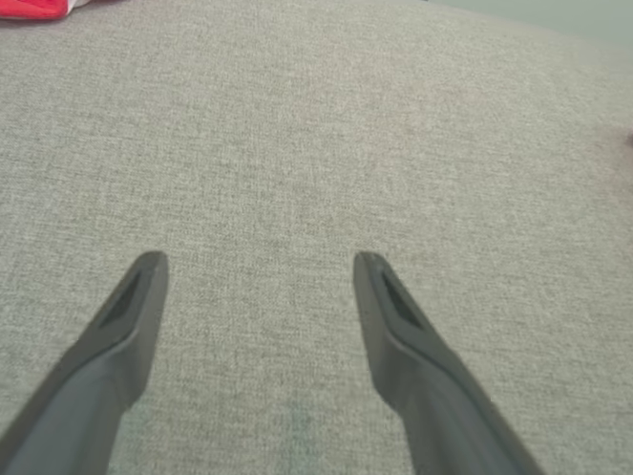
nearer item, pixel (219, 384) vs pixel (414, 223): Pixel (219, 384)
pixel (561, 37) distance to camera: 422 mm
depth of pixel (91, 401): 66 mm
